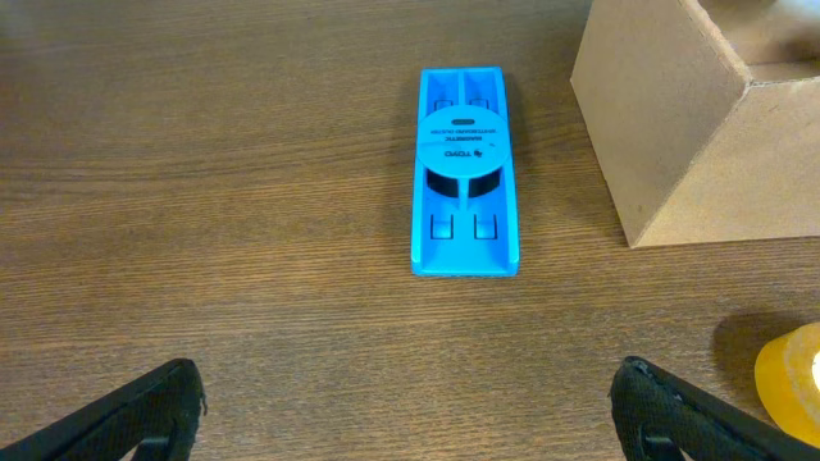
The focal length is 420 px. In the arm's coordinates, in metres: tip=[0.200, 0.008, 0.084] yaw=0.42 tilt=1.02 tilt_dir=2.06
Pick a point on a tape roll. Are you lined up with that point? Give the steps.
Tape roll: at (787, 366)
Where the gripper would land, going straight down: (430, 431)
Gap right in the picture ≈ 0.142 m
Gap up in the picture ≈ 0.021 m
Picture right, in the arm's axes = (cos(yaw), sin(yaw)) = (cos(0.42), sin(0.42)) = (0.913, 0.408)
Picture up, in the arm's axes = (-sin(yaw), cos(yaw)) = (-0.408, 0.913)
Move = gap right × picture right + gap up × picture up = 0.142 × (0.913, 0.408) + 0.021 × (-0.408, 0.913) = (0.121, 0.077) m
Target = tip + move = (0.200, 0.008) + (0.121, 0.077) = (0.321, 0.085) m
Length of the move = √(0.121² + 0.077²) = 0.143 m
Lined up (within 0.02 m)? 0.143 ≥ 0.02, so no
